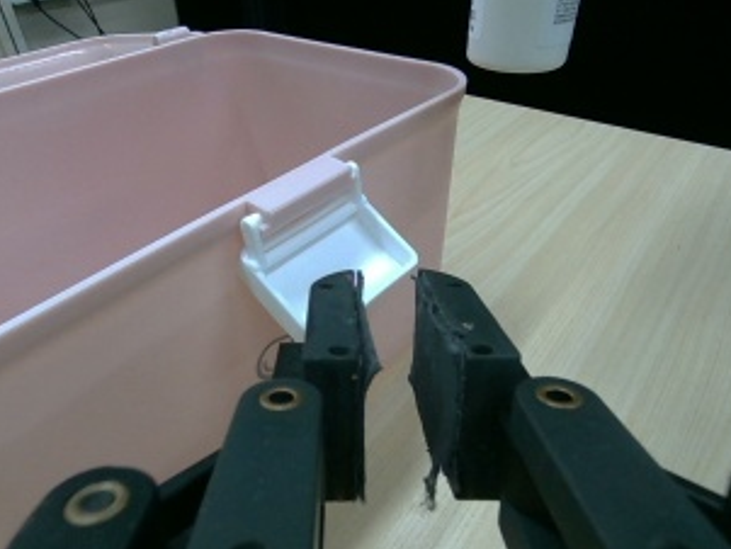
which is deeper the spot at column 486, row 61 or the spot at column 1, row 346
spot at column 486, row 61
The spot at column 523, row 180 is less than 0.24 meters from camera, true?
No
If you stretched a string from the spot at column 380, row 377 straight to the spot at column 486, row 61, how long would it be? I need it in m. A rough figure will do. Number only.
0.15
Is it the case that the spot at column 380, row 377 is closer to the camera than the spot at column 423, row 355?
No
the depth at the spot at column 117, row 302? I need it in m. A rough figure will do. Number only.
0.12
